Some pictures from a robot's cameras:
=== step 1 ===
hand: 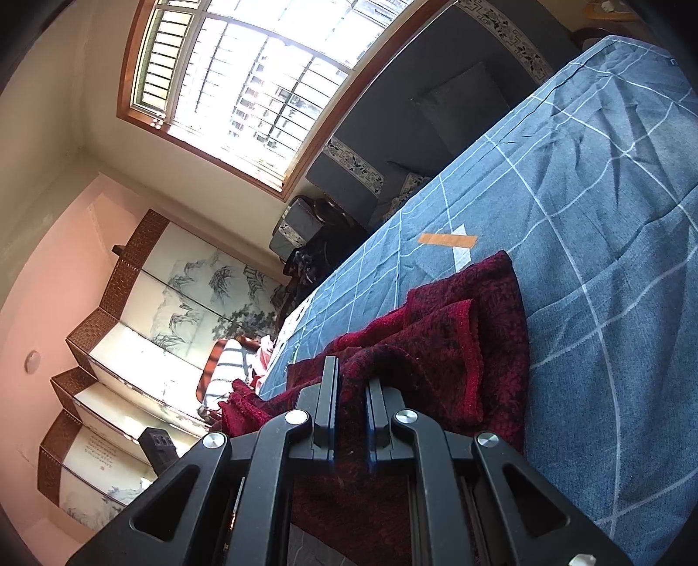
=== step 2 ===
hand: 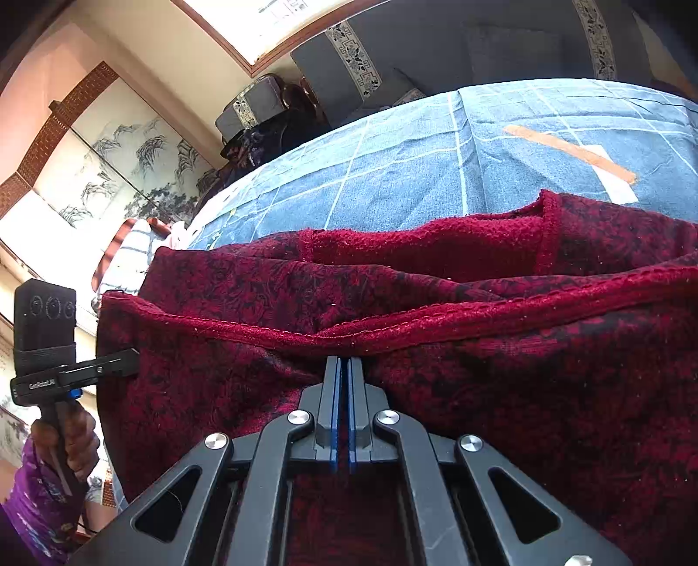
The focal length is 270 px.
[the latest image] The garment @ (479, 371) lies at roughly 0.08m from the camera.
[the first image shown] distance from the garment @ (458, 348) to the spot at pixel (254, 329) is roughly 2.18m
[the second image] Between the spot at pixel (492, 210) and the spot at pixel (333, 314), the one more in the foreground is the spot at pixel (333, 314).
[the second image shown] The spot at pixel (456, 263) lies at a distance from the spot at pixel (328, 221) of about 0.15m.
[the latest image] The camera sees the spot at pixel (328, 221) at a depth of 0.25m.
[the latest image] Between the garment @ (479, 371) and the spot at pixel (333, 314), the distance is 0.08m.
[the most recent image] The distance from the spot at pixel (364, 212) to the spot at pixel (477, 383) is 0.18m.
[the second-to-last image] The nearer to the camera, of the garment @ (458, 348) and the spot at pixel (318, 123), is the garment @ (458, 348).
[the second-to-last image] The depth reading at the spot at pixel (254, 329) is 2.16m.
